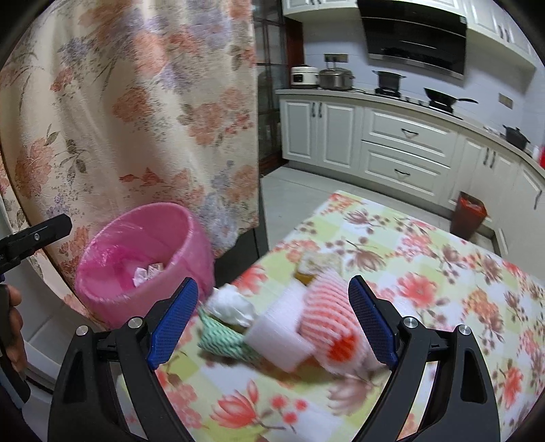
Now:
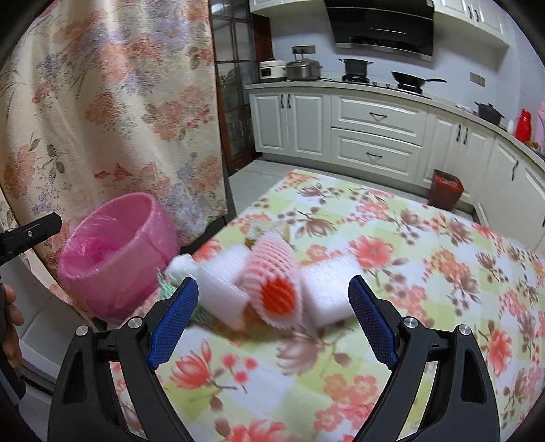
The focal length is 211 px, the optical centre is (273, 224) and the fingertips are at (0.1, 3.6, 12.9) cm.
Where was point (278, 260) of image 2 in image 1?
[342, 306]
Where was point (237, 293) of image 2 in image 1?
[299, 342]
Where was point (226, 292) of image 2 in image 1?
[287, 341]
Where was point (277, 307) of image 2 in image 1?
[340, 355]
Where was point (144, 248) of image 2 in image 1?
[181, 274]
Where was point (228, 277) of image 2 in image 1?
[291, 324]
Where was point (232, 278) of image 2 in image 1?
[294, 325]
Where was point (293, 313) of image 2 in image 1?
[352, 360]
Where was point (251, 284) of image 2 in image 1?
[316, 334]
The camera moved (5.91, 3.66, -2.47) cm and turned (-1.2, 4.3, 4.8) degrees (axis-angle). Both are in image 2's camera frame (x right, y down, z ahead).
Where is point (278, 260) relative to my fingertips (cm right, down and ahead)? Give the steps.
Same point in image 1: (342, 306)
Lens distortion: too large to triangulate
Estimated depth ≈ 21.0 cm
Right of the camera = (x - centre x) * depth / focal length = (278 - 273) * 21.0 / 211 = 0.5 cm
Down from the camera = (y - centre y) * depth / focal length = (260 - 224) * 21.0 / 211 = 3.6 cm
Offset = (right, down, depth) - fingertips = (0.5, 3.6, 21.0) - (0.1, 3.6, 12.9) = (0.4, 0.0, 8.1) cm
Would the fingertips close on that exact spot? no
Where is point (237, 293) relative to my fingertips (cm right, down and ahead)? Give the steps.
Same point in image 1: (299, 342)
Lens distortion: too large to triangulate
Estimated depth ≈ 19.9 cm
Right of the camera ≈ -3.6 cm
Down from the camera ≈ 6.8 cm
Offset = (right, down, depth) - fingertips = (-3.6, 6.8, 19.9) - (0.1, 3.6, 12.9) = (-3.7, 3.2, 7.0) cm
Would the fingertips close on that exact spot? no
